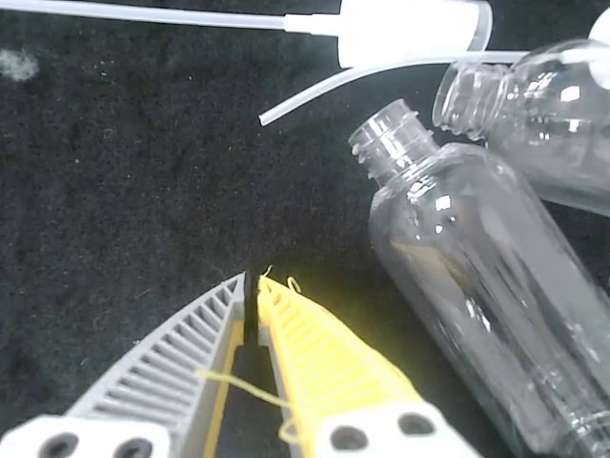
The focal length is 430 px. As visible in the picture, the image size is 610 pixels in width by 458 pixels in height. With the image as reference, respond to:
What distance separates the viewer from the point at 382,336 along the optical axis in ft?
0.481

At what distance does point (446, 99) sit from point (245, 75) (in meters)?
0.066

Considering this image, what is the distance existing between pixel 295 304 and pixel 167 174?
0.211 ft

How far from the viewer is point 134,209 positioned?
146mm

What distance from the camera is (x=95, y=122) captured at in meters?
0.148

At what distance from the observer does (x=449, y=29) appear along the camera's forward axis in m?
0.141

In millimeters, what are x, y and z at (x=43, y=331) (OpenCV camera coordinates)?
(-83, 35, 144)

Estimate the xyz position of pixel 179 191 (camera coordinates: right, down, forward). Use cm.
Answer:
(-3.9, -1.2, 14.7)

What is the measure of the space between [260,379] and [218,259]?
0.042 m

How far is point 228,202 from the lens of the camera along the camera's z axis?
0.481 feet

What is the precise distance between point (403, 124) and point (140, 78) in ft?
0.296

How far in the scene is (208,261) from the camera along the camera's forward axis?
14.6 cm

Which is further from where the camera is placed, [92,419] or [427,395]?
[427,395]

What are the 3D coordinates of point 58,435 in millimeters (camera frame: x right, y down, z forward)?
(-39, 34, 72)

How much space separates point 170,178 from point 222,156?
19 millimetres

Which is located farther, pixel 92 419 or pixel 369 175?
pixel 369 175

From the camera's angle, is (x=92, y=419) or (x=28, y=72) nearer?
(x=92, y=419)

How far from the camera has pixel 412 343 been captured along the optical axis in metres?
0.147

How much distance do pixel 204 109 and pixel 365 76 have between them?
0.056 metres

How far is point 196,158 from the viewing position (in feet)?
0.483

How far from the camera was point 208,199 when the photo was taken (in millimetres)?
147
